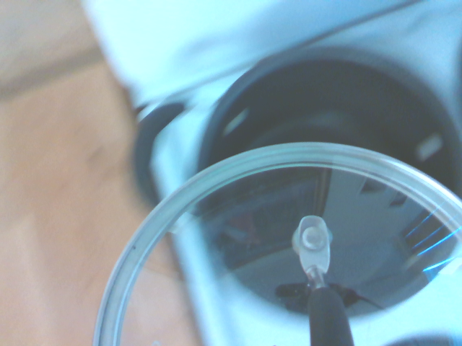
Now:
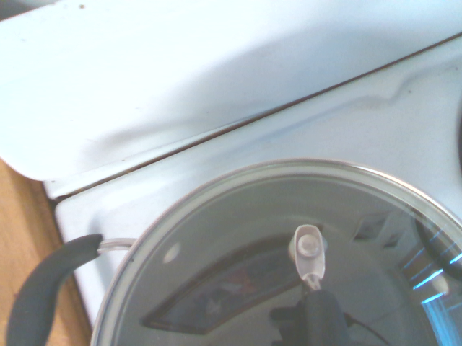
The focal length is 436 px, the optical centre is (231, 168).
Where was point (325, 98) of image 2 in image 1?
[352, 31]
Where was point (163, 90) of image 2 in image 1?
[229, 8]
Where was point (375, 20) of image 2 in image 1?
out of view
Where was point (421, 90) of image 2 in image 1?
[432, 25]
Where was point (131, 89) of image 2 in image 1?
[207, 5]
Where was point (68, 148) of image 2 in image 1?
[157, 55]
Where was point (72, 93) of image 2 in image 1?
[166, 5]
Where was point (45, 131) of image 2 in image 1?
[144, 36]
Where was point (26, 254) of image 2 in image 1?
[121, 139]
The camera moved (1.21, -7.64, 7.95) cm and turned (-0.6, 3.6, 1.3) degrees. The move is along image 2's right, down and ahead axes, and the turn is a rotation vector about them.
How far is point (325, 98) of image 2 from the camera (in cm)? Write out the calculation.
In image 1: (352, 31)
Lens distortion: small
Without the rotation = (352, 31) rotated by (0.6, -3.6, -1.3) degrees = (320, 26)
Shift in y = 26 - 98 = -72 px
Pixels from centre = 26 - 168 = -142 px
Depth = (focal length * move down - pixels from centre * move ahead) / shift = (436 * (-7.64) - (-142) * 7.95) / (-72) = (-3331.04 - (-1128.9)) / (-72) = -2202.14 / (-72) = 30.6 cm
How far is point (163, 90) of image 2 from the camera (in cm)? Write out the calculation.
In image 1: (229, 8)
Lens distortion: small
Without the rotation = (229, 8) rotated by (0.6, -3.6, -1.3) degrees = (198, 3)
Shift in y = 3 - 90 = -87 px
Pixels from centre = 3 - 168 = -165 px
Depth = (focal length * move down - pixels from centre * move ahead) / shift = (436 * (-7.64) - (-165) * 7.95) / (-87) = (-3331.04 - (-1311.75)) / (-87) = -2019.29 / (-87) = 23.2 cm
